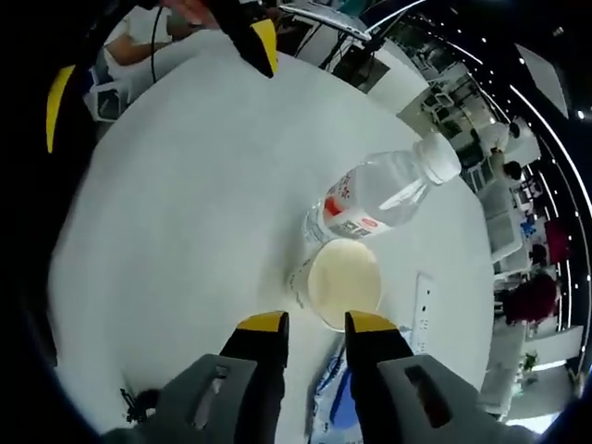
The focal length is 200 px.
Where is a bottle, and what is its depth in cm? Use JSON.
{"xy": [384, 199], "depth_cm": 13.3}
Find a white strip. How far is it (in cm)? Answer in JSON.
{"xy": [421, 314], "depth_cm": 28.7}
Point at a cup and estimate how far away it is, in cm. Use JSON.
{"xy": [343, 282], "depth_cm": 15.4}
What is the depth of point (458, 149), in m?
2.61
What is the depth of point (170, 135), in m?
0.20
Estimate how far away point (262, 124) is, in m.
0.27
